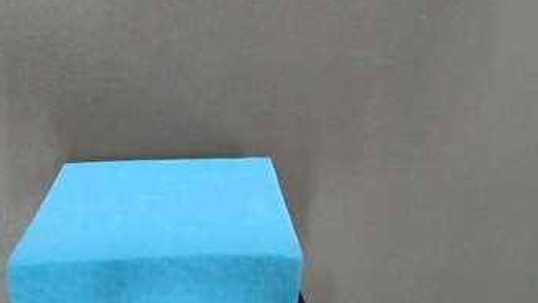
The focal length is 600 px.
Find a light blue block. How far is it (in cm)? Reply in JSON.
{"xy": [156, 271], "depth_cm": 11.8}
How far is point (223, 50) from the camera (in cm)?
17.6
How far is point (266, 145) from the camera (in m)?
0.181
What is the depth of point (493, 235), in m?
0.191
